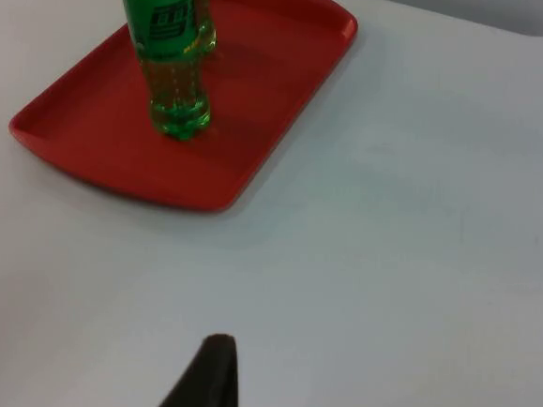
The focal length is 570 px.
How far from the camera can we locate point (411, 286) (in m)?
0.456

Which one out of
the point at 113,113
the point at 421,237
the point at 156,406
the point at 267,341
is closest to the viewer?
the point at 156,406

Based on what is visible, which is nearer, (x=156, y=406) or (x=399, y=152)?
(x=156, y=406)

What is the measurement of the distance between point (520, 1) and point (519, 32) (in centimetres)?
4.0

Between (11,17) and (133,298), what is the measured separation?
19.04 inches

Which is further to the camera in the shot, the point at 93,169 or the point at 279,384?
the point at 93,169

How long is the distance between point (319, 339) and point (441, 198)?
7.24 inches

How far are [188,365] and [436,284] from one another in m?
0.204

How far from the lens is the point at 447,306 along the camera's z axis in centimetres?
44.4

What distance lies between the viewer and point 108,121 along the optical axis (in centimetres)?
59.8

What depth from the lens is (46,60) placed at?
0.676m

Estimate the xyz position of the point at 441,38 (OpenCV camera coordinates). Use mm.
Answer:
(201, -195, 692)

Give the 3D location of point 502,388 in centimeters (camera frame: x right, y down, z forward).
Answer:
(15.9, 12.8, 39.9)

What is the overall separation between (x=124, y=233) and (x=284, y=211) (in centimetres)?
14.2

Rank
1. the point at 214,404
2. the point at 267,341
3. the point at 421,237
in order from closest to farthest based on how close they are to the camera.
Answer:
1. the point at 214,404
2. the point at 267,341
3. the point at 421,237

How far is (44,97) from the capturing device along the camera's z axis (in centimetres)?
60.8

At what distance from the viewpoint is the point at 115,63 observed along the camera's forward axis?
0.666 m

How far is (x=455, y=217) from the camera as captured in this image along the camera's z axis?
505 mm

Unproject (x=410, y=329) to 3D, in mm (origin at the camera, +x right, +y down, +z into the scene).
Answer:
(104, 95, 431)

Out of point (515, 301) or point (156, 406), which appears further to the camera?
point (515, 301)

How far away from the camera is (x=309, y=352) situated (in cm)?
41.8

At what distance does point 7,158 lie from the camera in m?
0.565

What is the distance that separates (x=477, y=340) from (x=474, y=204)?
13.8cm
